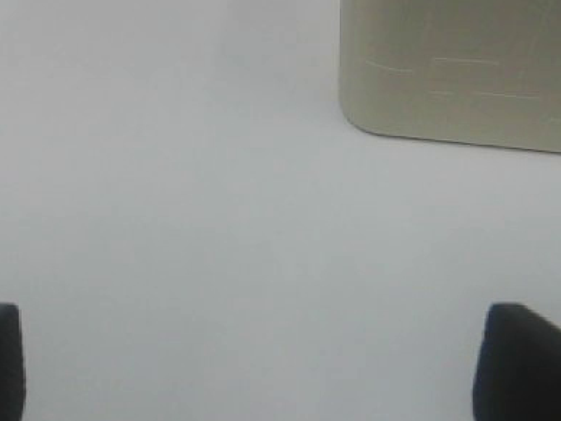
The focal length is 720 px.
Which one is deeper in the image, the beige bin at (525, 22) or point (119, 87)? Point (119, 87) is the more distant one.
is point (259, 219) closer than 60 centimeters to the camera Yes
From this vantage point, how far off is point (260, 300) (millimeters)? It's about 398 millimeters away.
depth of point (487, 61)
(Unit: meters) 0.396 meters from the camera.
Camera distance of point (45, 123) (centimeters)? Approximately 46.7 centimeters.
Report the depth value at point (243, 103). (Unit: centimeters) Roughly 48.6 centimeters from the viewpoint.
